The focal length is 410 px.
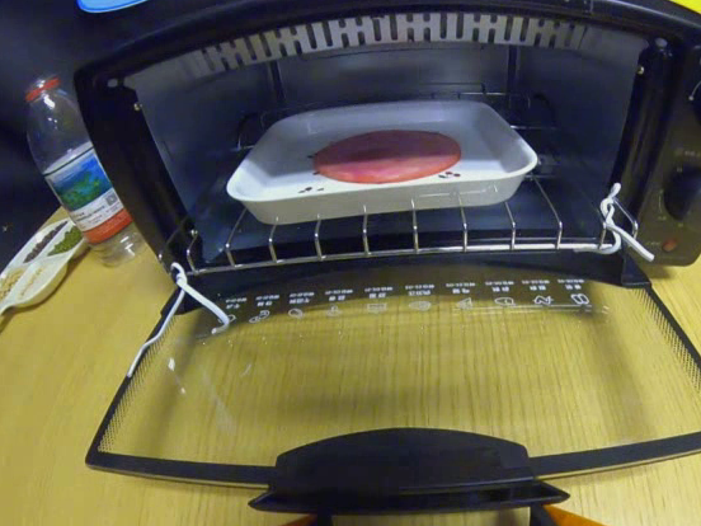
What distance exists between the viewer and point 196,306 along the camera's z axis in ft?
0.796

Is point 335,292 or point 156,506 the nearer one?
point 156,506

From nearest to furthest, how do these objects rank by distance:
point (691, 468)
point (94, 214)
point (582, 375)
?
point (691, 468), point (582, 375), point (94, 214)

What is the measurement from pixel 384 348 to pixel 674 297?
0.195 metres

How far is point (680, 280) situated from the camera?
219 millimetres

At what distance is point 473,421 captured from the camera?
15.4 centimetres

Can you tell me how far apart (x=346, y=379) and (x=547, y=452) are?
98 mm

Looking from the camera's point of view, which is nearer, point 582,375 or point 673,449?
point 673,449

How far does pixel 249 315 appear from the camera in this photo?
9.08 inches

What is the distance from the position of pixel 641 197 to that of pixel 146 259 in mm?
351

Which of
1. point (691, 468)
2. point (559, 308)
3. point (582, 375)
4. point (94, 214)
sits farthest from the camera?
point (94, 214)

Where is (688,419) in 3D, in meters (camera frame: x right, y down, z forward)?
(0.157, 0.078, 0.129)

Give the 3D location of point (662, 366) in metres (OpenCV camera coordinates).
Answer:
(0.160, 0.055, 0.160)

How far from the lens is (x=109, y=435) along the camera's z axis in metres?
0.167

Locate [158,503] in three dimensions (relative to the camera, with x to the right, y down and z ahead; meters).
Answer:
(-0.095, 0.114, 0.138)

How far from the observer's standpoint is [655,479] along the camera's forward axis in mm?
110

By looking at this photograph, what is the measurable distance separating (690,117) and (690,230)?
0.287ft

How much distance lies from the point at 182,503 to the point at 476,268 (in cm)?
21.9

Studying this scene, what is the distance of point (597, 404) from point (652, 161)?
14.5 cm

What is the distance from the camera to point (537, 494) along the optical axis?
10.6cm

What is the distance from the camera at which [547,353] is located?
180 millimetres

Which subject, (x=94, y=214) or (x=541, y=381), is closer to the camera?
(x=541, y=381)

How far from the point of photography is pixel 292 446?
15.5 cm
